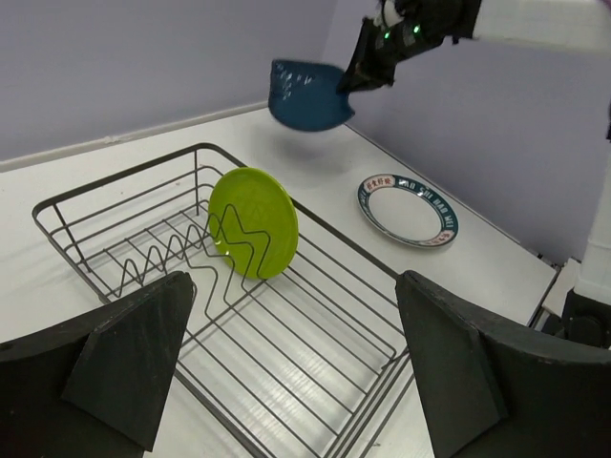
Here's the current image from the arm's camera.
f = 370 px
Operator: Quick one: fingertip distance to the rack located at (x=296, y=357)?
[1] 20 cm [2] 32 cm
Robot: 2
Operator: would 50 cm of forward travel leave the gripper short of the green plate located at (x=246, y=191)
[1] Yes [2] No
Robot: 2
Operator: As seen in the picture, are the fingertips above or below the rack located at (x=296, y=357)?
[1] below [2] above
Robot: 2
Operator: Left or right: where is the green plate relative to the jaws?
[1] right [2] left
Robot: 2
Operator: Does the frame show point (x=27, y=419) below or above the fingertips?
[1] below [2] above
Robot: 1
